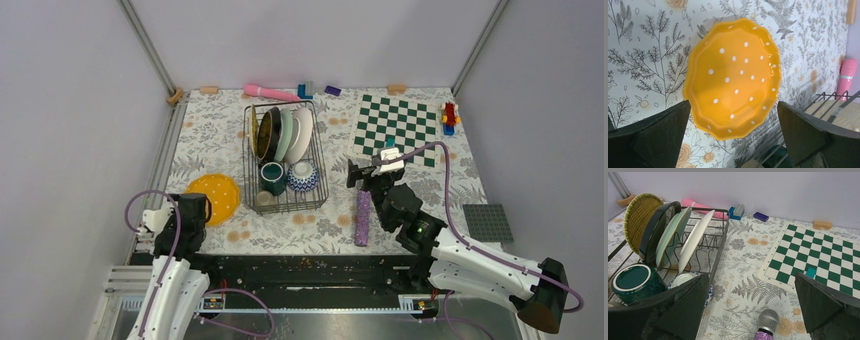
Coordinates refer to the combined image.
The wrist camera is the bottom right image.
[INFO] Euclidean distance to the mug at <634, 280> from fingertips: 30.3 centimetres
